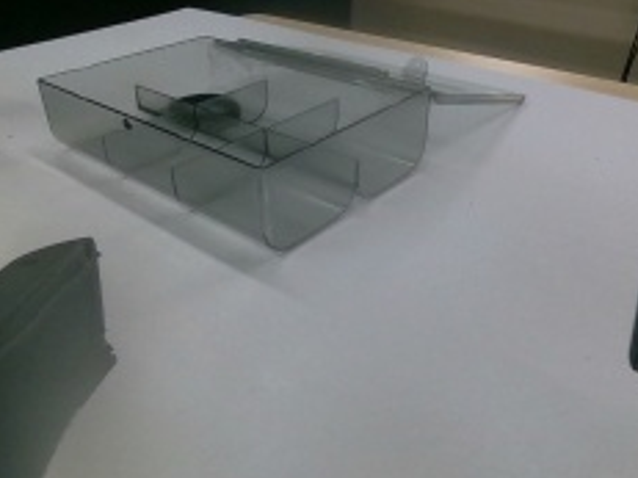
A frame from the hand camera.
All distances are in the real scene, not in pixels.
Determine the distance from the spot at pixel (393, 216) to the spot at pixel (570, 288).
That's roughly 8.5 cm.

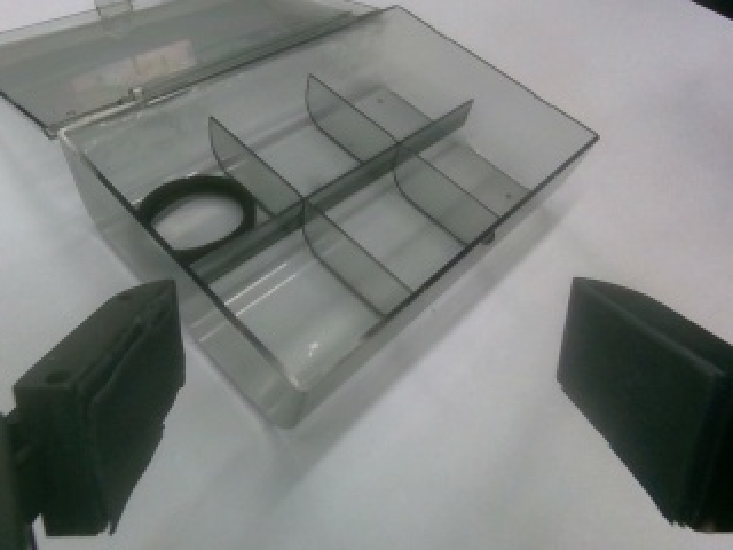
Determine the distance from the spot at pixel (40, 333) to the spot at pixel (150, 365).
That's roughly 11.9 cm.

